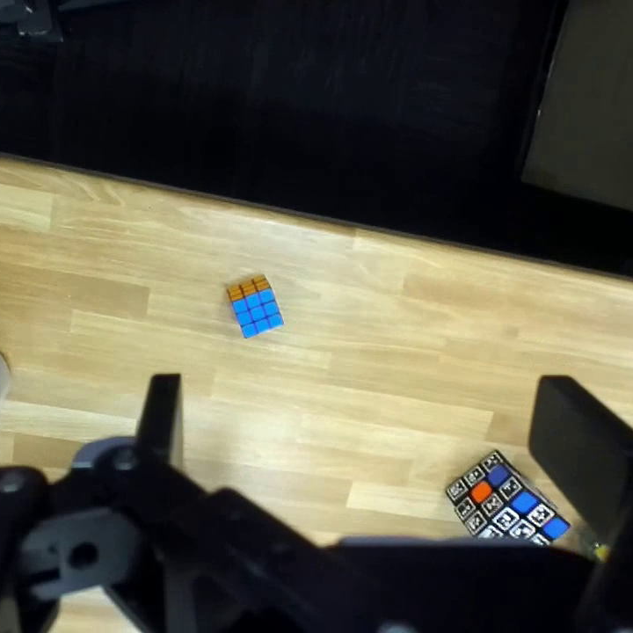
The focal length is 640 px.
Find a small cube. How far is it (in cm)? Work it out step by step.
Position in the image: (253, 301)
Opposite edges: (246, 281), (264, 331)
Size in pixels = √((264 − 246)² + (331 − 281)²) = 53 px
True size ≈ 3.9 cm
Depth = focal length × true size ÷ size in pixels = 640 × 3.9 ÷ 53 = 47.1 cm
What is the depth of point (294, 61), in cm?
112.0
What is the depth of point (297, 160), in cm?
117.1
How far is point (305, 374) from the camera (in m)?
0.50
